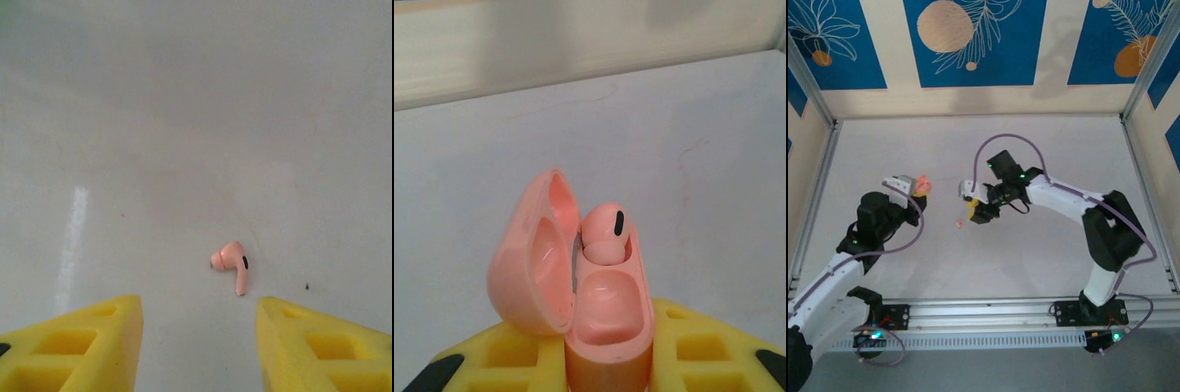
What's the distance from my viewpoint to the surface at (448, 124)?
(A) 23.1 centimetres
(B) 45.2 centimetres

(B) 45.2 centimetres

What's the distance from my viewpoint to the charging case @ (587, 295)?
(A) 8.2 centimetres
(B) 4.6 centimetres

(A) 8.2 centimetres

Compare the depth of the surface at (502, 177) and the surface at (411, 362); which is closer to the camera?
(A) the surface at (411, 362)
(B) the surface at (502, 177)

(A) the surface at (411, 362)

Tell me which of the surface at (409, 379) and the surface at (540, 60) sits nearer to the lens.
(A) the surface at (540, 60)
(B) the surface at (409, 379)

(B) the surface at (409, 379)

How far back from the lens is the surface at (414, 325)?
(A) 26.5 centimetres
(B) 38.2 centimetres

(A) 26.5 centimetres

how far away is the surface at (467, 349) from the camera in this shot
(A) 11.9 centimetres
(B) 3.9 centimetres
(C) 6.9 centimetres
(D) 2.3 centimetres

(C) 6.9 centimetres

